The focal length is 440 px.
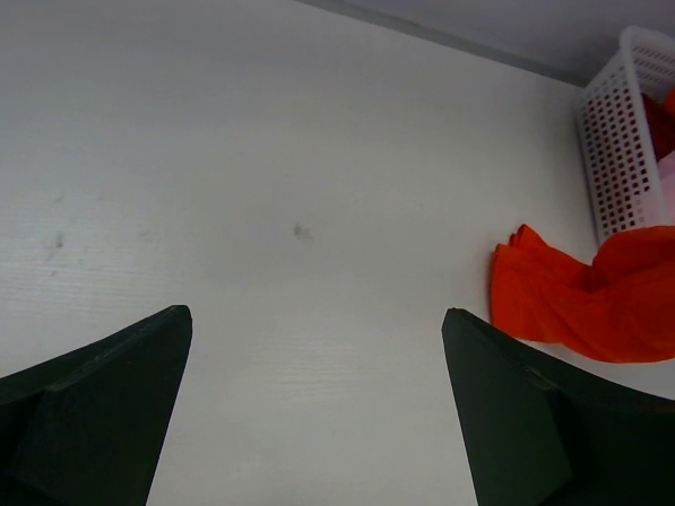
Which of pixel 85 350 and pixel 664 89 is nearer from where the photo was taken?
pixel 85 350

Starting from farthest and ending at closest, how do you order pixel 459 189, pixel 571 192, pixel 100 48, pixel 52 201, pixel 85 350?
pixel 571 192 > pixel 459 189 > pixel 100 48 > pixel 52 201 > pixel 85 350

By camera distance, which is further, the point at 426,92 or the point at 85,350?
the point at 426,92

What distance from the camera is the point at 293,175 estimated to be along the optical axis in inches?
16.45

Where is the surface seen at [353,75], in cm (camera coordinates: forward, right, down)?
(47.9, 1.7, -19.1)

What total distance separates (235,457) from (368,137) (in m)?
0.327

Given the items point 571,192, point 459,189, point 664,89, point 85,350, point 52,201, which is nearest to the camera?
point 85,350

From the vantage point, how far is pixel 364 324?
0.409m

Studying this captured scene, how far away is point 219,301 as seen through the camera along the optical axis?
36.0cm

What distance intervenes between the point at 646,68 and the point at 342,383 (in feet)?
1.919

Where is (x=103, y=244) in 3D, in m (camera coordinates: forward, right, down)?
(0.335, -0.180, -0.006)

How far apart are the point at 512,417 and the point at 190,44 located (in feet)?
1.401

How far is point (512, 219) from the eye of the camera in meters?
0.522

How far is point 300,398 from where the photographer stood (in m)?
0.366

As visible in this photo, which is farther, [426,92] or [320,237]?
[426,92]

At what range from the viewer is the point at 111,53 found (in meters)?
0.376

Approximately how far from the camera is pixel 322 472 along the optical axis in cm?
35.8

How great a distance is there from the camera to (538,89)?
0.604 m

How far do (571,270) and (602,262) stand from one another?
0.043 meters

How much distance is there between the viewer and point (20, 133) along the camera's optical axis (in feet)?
1.087

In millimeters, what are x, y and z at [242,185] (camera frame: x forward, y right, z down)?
(394, -85, -60)

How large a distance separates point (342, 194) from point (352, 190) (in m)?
0.013

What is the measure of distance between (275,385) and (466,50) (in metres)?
0.487
